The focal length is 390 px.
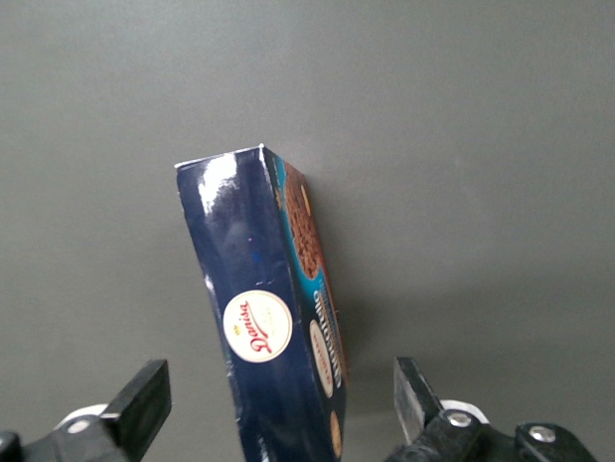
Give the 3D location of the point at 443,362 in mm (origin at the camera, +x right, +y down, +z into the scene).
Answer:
(100, 97, 282)

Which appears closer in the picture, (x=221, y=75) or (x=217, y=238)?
(x=217, y=238)

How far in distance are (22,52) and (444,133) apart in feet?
1.08

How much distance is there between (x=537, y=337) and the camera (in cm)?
27.7

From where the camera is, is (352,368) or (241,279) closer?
(241,279)

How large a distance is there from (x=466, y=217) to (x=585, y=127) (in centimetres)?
10.2

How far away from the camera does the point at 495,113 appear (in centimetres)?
27.5

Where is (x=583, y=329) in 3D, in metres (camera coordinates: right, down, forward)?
(0.198, 0.071, 0.274)

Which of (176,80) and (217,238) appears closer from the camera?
(217,238)

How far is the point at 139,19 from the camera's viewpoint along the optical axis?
0.964 ft

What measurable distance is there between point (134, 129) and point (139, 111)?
14 millimetres

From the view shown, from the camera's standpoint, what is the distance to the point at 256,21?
287mm

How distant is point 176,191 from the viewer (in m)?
0.29

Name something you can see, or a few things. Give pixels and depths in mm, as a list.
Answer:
- cookie box [265, 309]: 158 mm

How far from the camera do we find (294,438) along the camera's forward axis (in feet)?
0.52

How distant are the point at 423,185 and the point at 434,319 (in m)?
0.10

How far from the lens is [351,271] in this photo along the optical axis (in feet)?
0.94

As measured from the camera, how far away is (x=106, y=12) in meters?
0.30
